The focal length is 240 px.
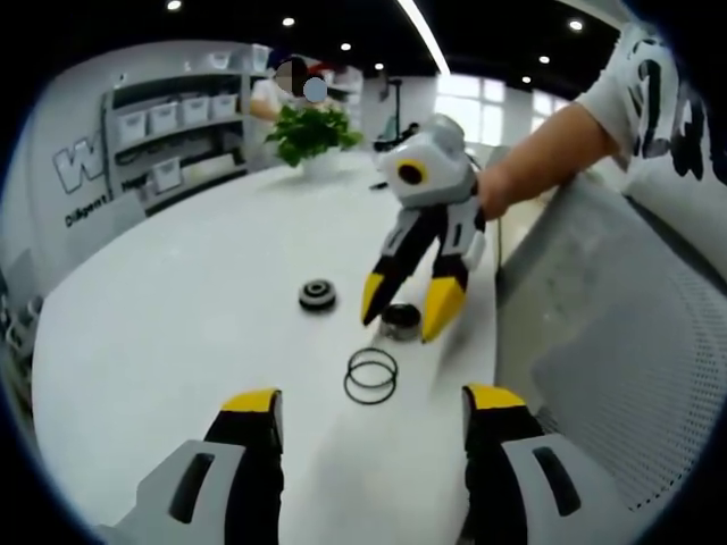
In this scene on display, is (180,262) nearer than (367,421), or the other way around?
(367,421)

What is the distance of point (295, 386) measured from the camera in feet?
0.609

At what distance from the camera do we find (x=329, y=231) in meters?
0.445

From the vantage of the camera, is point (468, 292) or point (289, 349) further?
point (468, 292)

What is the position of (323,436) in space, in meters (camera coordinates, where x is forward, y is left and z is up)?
(0.151, 0.035, -0.117)

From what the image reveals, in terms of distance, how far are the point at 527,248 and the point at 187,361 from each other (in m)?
0.448

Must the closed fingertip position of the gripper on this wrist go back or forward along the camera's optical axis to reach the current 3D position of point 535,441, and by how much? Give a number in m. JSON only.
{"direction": "back", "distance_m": 0.064}

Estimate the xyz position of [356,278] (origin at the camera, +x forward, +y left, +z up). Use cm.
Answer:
(31.6, 1.8, 0.1)

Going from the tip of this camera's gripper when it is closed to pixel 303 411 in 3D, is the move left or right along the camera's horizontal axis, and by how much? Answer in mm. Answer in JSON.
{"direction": "left", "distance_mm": 56}

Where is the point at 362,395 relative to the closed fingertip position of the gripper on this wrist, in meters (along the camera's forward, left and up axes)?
(0.066, 0.009, -0.036)

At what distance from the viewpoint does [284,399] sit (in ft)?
0.572

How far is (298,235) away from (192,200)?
77.5 centimetres

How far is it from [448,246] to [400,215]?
0.085 meters

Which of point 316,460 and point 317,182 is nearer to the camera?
point 316,460

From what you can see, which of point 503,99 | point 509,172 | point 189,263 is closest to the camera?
point 509,172

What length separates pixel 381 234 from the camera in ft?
1.412

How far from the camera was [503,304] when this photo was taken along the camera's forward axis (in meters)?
0.320

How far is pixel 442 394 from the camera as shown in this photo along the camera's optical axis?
18.0cm

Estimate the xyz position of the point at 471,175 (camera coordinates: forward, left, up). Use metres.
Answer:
(0.201, -0.098, 0.100)

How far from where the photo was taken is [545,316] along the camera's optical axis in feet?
0.731

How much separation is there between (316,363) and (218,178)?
9.086 feet

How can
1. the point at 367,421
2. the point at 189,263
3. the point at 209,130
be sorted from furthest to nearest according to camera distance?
the point at 209,130, the point at 189,263, the point at 367,421

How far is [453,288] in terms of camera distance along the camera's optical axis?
170mm

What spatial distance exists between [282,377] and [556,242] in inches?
13.35

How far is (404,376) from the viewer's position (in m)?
0.198

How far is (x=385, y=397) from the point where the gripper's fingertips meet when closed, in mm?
74

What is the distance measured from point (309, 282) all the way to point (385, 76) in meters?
2.522
